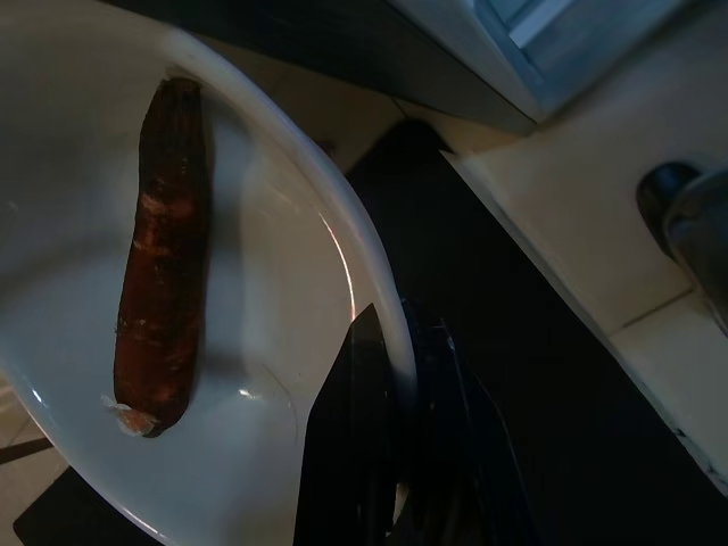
the sausage at x=166, y=256 distance from lens	12.8 cm.
depth excess of the surface at x=323, y=261 over the surface at x=381, y=425	4.4 cm.
the white plate at x=284, y=228 depth (from camera)	11.7 cm.
shallower of the surface at x=122, y=457 and the surface at x=510, y=249	The surface at x=122, y=457.
distance between the white plate at x=284, y=228 and the sausage at x=166, y=256	3.8 cm.
the surface at x=88, y=344 depth from viewpoint	16.1 cm.
deeper object, the surface at x=208, y=220 vs the surface at x=506, y=211	The surface at x=506, y=211.
